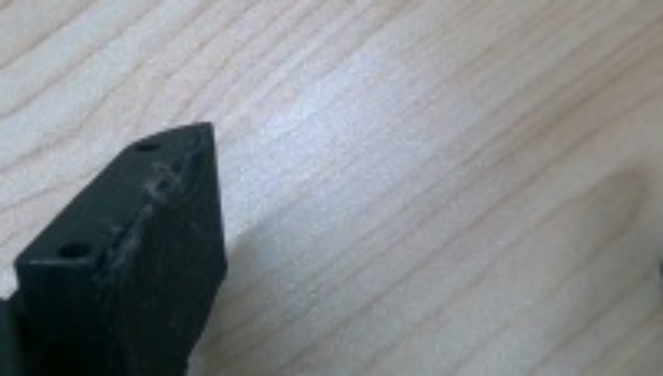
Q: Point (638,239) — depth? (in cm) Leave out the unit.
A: 10.3
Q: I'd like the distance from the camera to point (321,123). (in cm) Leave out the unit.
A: 11.5
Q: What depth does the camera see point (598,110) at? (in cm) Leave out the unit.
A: 11.2
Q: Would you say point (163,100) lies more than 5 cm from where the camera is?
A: Yes
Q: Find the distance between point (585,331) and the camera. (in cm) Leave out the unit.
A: 9.7
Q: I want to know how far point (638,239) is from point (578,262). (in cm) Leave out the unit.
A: 1.0
